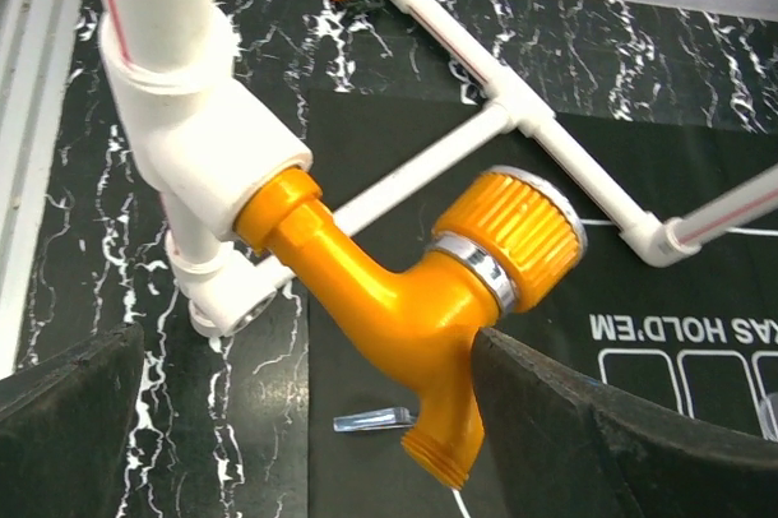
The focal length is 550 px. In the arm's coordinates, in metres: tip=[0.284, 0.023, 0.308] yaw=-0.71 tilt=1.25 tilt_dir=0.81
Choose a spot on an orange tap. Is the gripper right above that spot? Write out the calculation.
Orange tap: at (396, 306)
Going straight down, the gripper lands at: (247, 430)
Gap right in the image ≈ 0.025 m
Gap up in the image ≈ 0.009 m
Image right, in the arm's axes = (cos(yaw), sin(yaw)) = (cos(-0.71), sin(-0.71)) = (0.758, -0.652)
Image up, in the arm's axes = (-sin(yaw), cos(yaw)) = (0.652, 0.758)
Move = gap right · image right + gap up · image up = 0.025 · (0.758, -0.652) + 0.009 · (0.652, 0.758) = (0.025, -0.009) m
New position = tip + move = (0.284, 0.023) + (0.025, -0.009) = (0.309, 0.014) m
Distance to move = √(0.025² + (-0.009)²) = 0.027 m
Lined up (within 0.02 m)? 0.027 ≥ 0.02, so no
